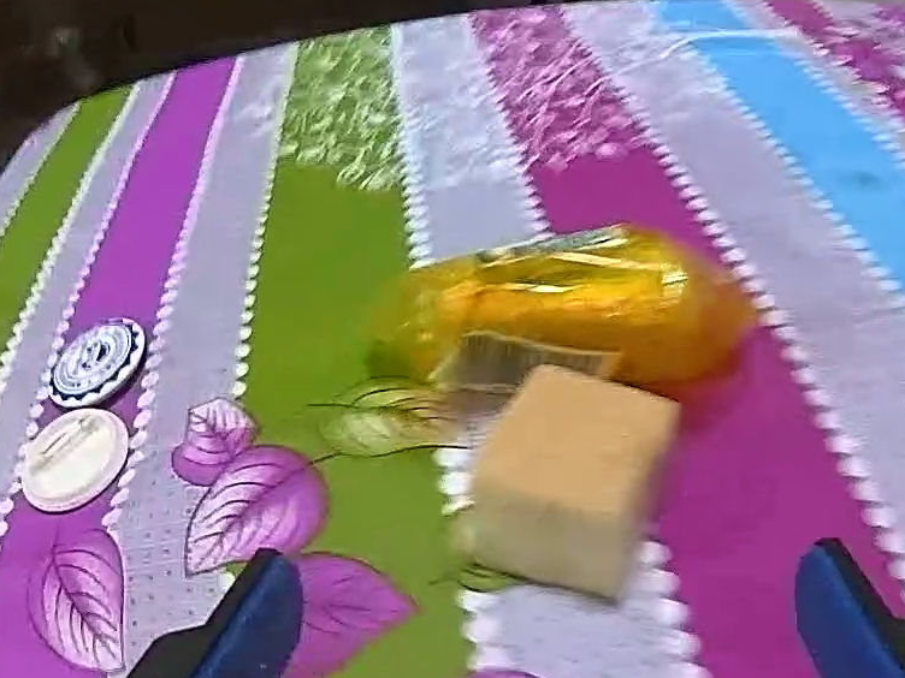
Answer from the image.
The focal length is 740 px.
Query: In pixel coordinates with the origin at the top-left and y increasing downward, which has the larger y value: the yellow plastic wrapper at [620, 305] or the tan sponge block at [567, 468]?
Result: the tan sponge block
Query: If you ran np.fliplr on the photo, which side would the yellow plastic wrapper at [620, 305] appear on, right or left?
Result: left
